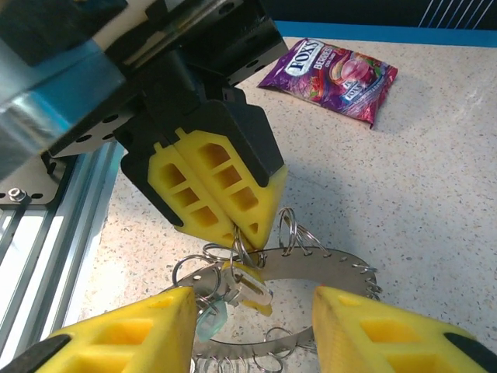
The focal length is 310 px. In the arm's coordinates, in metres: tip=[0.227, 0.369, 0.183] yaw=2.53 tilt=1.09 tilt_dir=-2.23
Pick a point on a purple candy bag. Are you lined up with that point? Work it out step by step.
Purple candy bag: pixel (330, 70)
Going straight down, the gripper lands at: (233, 365)
Error right in the picture ≈ 0.120 m
Error up in the picture ≈ 0.343 m
Picture right, in the arm's axes = (cos(yaw), sin(yaw)) = (cos(2.53), sin(2.53)) = (-0.819, 0.574)
Picture up, in the arm's axes = (-sin(yaw), cos(yaw)) = (-0.574, -0.819)
Move = error right × picture right + error up × picture up = 0.120 × (-0.819, 0.574) + 0.343 × (-0.574, -0.819) = (-0.295, -0.212) m
Goal = tip + move = (0.227, 0.369) + (-0.295, -0.212) = (-0.068, 0.157) m
Distance to move = √((-0.295)² + (-0.212)²) = 0.363 m
Lined up (within 0.02 m)? 0.363 ≥ 0.02, so no
